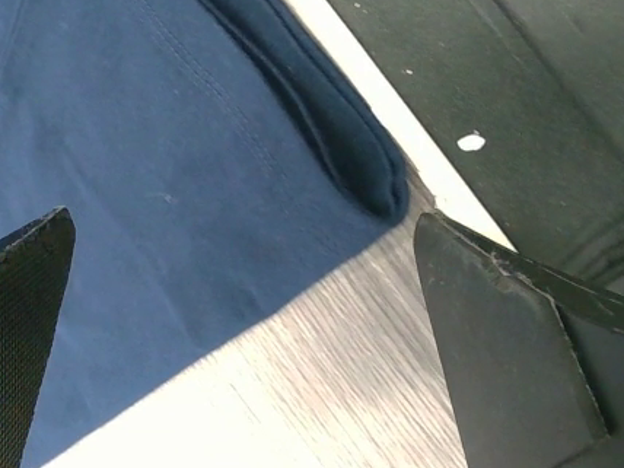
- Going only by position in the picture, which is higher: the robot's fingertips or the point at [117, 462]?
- the robot's fingertips
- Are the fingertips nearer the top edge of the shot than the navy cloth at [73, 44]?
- no
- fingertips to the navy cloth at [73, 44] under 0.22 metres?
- yes
